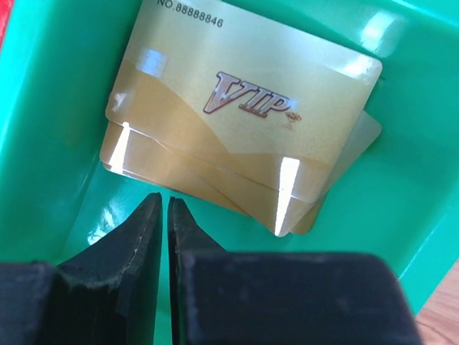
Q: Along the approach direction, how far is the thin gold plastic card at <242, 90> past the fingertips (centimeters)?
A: 1.6
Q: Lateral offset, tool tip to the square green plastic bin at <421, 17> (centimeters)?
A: 5.6 to the right
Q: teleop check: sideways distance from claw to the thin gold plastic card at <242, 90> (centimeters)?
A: 2.9 to the right
